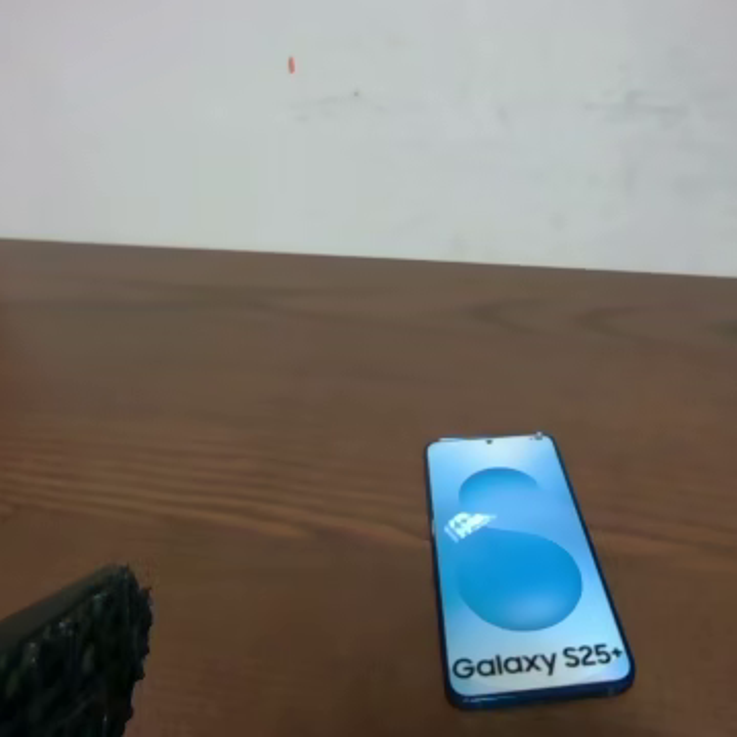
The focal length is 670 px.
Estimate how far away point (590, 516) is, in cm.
34.4
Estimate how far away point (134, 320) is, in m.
0.519
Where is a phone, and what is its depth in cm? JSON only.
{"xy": [533, 643], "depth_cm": 27.1}
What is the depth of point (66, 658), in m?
0.077
